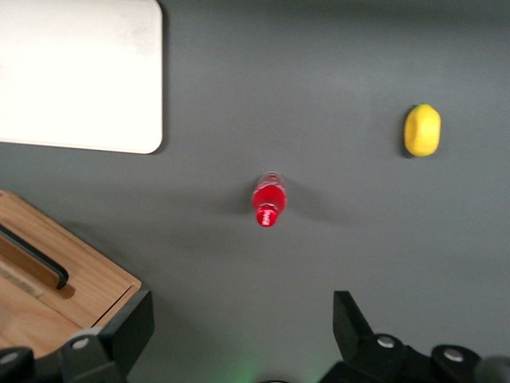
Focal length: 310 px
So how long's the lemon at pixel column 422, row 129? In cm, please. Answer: Best guess, 8.5 cm.
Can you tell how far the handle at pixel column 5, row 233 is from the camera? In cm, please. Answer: Roughly 49.8 cm from the viewpoint.
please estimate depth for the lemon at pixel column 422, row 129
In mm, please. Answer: It's about 491 mm away.
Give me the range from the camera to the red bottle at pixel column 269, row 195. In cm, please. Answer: 44.1 cm from the camera.
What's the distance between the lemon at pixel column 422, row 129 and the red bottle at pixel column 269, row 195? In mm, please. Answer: roughly 274 mm
